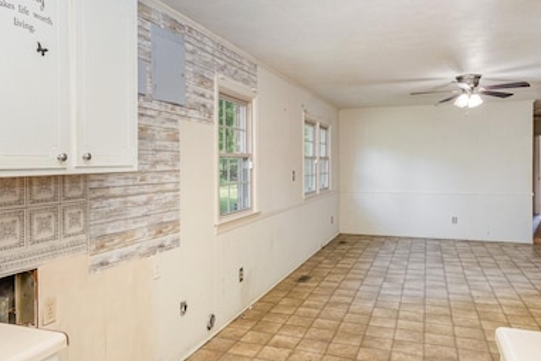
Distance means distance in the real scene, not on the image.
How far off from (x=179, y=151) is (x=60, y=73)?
1.47 meters

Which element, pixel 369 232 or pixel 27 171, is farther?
pixel 369 232

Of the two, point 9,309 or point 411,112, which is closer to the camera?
point 9,309

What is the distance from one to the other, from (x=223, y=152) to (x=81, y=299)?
1.92 meters

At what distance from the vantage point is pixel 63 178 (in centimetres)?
209

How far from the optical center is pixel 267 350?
11.0 feet

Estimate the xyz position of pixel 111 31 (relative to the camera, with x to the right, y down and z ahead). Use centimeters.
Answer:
(-72, -67, 188)

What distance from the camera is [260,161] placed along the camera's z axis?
14.6 ft

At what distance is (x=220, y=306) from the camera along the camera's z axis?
12.2 feet

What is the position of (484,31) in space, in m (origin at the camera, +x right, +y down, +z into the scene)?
(1.73, -1.20, 3.40)

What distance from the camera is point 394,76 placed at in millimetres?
5179

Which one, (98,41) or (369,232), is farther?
(369,232)

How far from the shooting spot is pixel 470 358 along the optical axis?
127 inches

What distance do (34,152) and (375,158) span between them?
24.2ft

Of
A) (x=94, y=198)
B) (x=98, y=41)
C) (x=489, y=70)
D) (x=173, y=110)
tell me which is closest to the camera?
(x=98, y=41)

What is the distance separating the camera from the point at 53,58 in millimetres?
1591

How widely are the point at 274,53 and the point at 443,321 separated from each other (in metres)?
2.98

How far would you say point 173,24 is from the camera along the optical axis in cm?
296

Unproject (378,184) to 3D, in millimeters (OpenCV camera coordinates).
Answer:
(2103, 58, 8301)

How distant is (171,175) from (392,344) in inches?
87.3

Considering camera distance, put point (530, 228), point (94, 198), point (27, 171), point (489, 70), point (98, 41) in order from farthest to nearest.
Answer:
point (530, 228) > point (489, 70) > point (94, 198) > point (98, 41) > point (27, 171)

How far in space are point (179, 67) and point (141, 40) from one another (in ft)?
1.35

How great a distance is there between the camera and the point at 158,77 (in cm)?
275
